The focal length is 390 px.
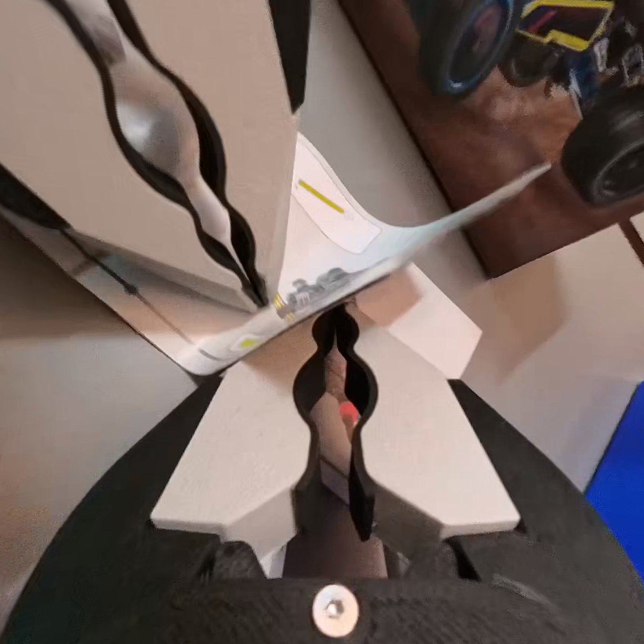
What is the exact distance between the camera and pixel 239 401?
87mm

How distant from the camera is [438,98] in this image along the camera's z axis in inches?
7.06

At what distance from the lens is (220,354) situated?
0.131 m

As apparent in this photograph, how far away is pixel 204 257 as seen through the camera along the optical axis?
0.106m

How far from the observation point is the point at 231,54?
81 mm

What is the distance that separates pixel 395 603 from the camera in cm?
4.8

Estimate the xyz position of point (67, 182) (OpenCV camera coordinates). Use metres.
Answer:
(-0.051, -0.028, 0.081)

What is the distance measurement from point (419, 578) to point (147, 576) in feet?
0.129

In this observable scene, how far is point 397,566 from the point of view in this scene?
0.438ft

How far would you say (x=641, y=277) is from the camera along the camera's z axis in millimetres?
271

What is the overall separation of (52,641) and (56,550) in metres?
0.013

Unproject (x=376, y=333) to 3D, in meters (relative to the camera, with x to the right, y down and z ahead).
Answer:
(0.016, 0.004, 0.111)

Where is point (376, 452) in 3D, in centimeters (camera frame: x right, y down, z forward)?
(1.1, 2.6, 7.4)

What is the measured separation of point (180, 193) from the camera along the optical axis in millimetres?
99

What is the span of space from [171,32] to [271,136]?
0.027m
